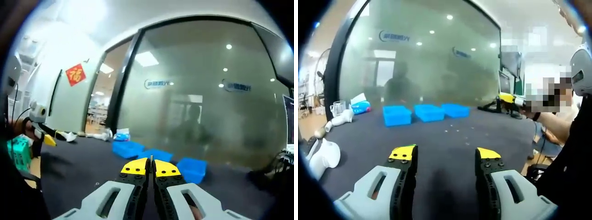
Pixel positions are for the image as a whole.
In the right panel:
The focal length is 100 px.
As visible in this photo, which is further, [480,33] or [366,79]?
[480,33]

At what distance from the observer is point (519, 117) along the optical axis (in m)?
0.61

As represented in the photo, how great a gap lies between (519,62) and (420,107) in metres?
1.45

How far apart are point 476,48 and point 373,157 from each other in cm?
121.8

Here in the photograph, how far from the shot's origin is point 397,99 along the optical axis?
61.7 cm

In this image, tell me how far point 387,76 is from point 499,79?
3.030ft

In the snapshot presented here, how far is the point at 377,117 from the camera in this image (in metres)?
0.41

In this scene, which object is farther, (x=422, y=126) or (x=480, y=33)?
(x=480, y=33)

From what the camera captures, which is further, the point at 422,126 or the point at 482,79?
the point at 482,79

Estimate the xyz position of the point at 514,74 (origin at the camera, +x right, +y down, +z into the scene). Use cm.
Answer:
(79.8, -38.6, 92.0)

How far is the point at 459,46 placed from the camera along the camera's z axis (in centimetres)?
81.7

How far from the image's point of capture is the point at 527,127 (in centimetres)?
43.0

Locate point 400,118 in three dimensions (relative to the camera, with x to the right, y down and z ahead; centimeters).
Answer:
(-19.0, 4.5, 35.4)

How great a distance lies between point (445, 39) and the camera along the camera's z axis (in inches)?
28.02

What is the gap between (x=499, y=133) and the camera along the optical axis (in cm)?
35.6

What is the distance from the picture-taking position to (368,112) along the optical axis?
1.471 ft

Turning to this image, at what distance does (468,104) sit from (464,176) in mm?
905
